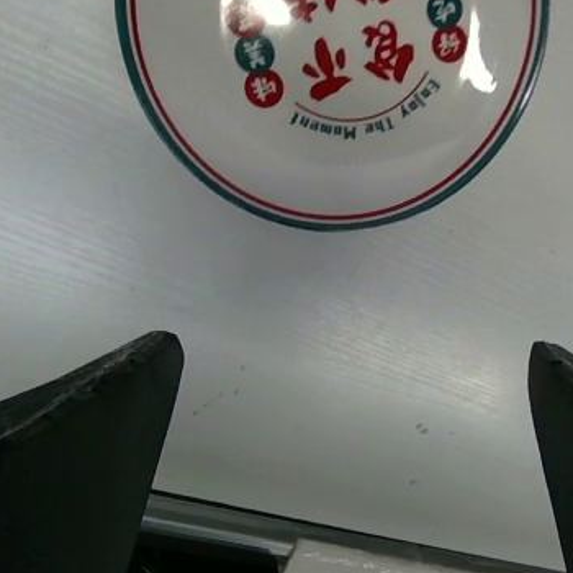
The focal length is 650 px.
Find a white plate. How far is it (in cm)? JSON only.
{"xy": [334, 40], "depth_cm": 28.1}
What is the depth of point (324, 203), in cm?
29.6
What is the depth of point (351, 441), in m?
0.384
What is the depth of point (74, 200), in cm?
29.2
